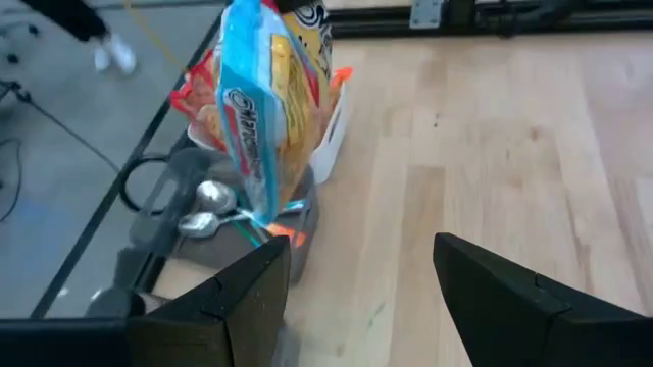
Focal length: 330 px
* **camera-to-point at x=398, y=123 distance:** 49.5cm
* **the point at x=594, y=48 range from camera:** 50.8cm
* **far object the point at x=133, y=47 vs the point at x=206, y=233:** The point at x=133, y=47
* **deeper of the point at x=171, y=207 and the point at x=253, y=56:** The point at x=171, y=207
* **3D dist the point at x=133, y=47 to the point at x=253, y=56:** 291.1cm
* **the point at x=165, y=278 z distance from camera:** 42.0cm
